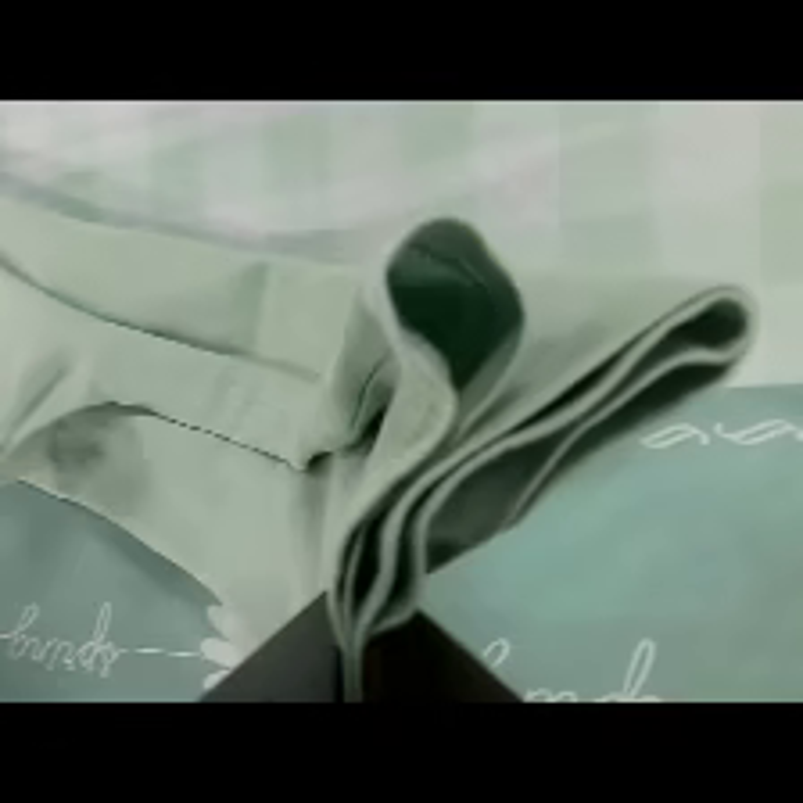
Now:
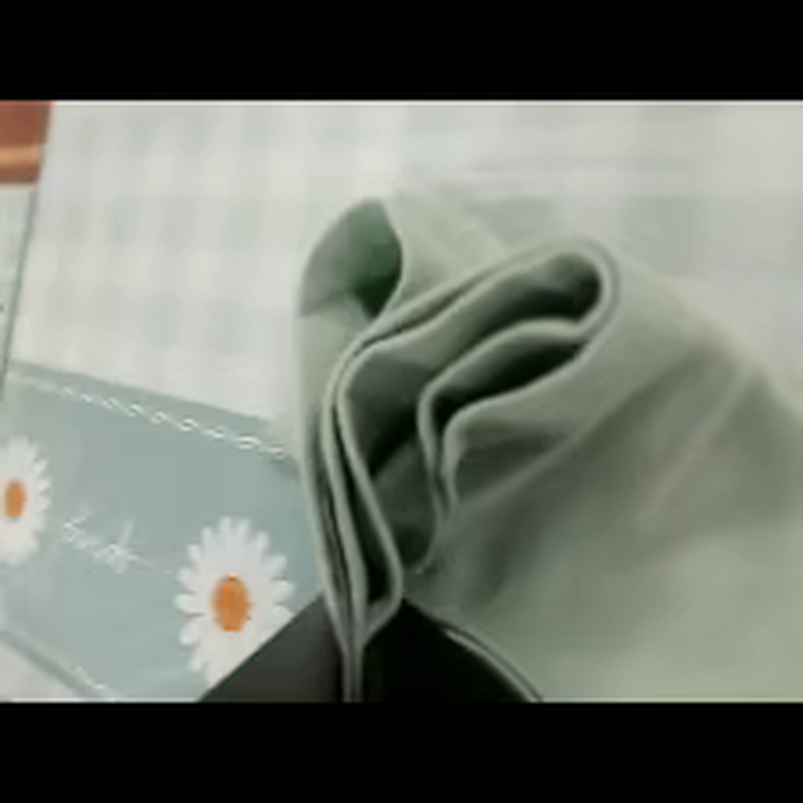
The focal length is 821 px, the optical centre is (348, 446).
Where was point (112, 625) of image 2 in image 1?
out of view
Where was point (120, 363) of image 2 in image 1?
out of view
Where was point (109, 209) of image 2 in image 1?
out of view
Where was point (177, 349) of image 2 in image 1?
out of view
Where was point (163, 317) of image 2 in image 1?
out of view
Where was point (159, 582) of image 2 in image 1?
out of view
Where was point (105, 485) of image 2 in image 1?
out of view
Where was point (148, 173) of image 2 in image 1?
out of view
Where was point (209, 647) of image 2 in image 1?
out of view
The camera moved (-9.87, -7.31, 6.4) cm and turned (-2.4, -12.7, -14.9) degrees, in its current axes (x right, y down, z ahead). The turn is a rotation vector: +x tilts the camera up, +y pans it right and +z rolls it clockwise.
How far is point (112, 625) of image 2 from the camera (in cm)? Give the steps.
Match in image 1: out of view, so can't triangulate
Estimated depth ≈ 67.5 cm
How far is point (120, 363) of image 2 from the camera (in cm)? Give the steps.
Match in image 1: out of view, so can't triangulate
Estimated depth ≈ 70.6 cm
